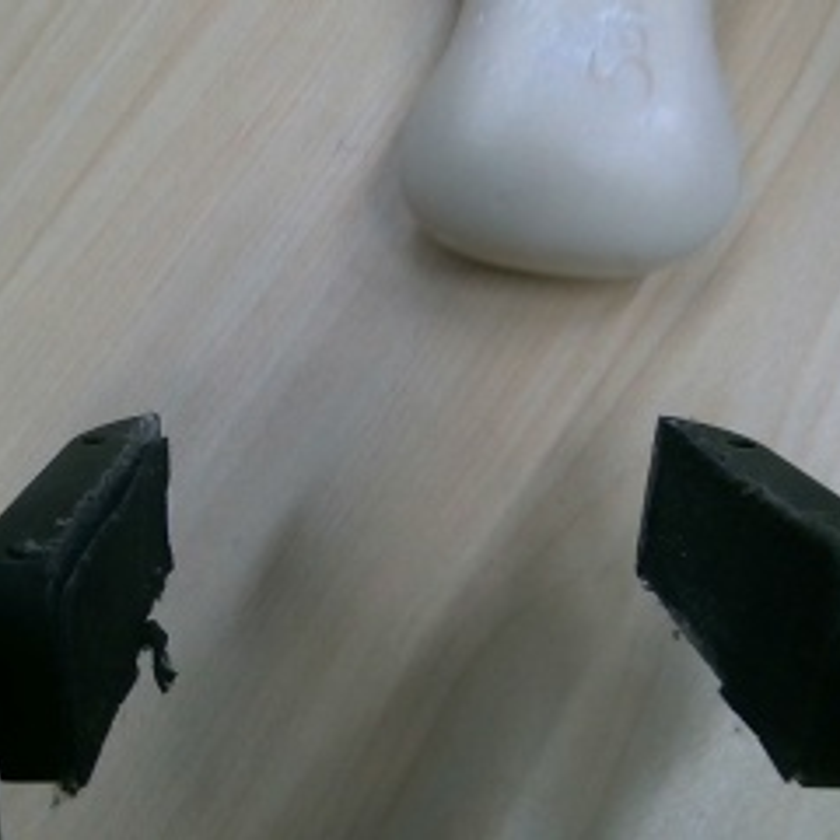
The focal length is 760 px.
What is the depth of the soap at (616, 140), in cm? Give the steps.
Actual size ≈ 5.1 cm
Opposite edges: (397, 140), (740, 140)
Apparent size = 740 − 397 = 343 px
Depth = focal length × actual size ÷ apparent size = 760 × 5.1 ÷ 343 = 11.3 cm
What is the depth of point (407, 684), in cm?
11.9
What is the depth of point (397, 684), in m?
0.119
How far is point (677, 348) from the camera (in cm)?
12.6
